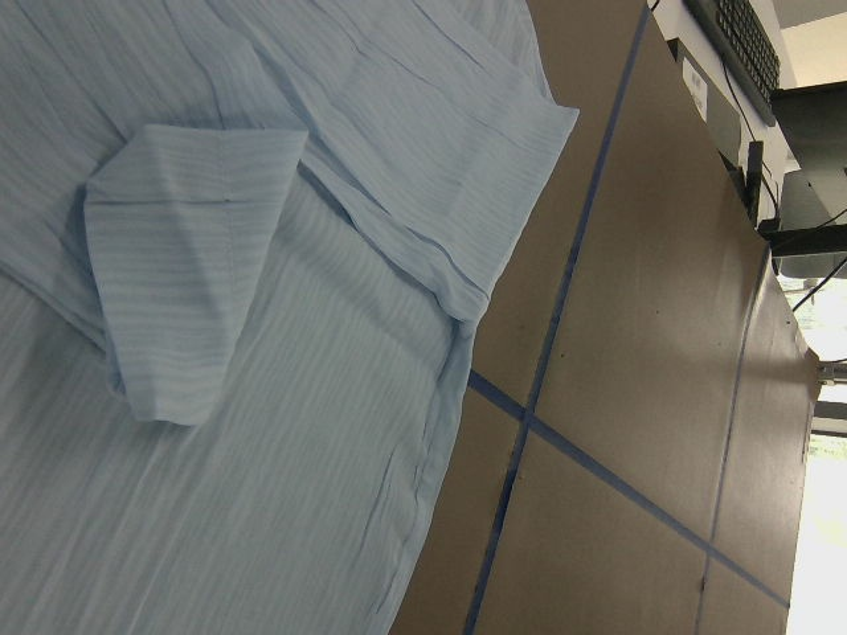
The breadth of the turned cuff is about 6.7 cm.
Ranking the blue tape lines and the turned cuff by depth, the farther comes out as the blue tape lines.
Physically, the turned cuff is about 10.3 cm in length.
